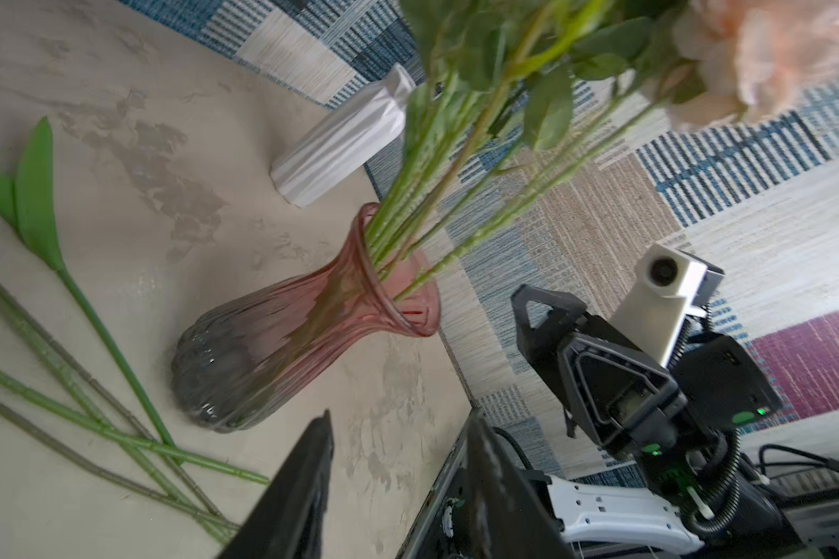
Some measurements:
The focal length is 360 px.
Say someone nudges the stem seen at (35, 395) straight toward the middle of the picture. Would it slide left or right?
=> right
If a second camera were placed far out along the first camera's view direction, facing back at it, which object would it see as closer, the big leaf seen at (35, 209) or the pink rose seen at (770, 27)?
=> the big leaf
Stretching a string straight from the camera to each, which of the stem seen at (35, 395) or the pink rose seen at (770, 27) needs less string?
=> the pink rose
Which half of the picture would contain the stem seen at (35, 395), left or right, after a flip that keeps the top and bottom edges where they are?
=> right
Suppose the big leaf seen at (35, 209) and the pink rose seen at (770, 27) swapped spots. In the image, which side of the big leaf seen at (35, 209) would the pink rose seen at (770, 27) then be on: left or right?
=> left
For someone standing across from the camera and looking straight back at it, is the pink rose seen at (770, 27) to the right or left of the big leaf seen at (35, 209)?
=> left
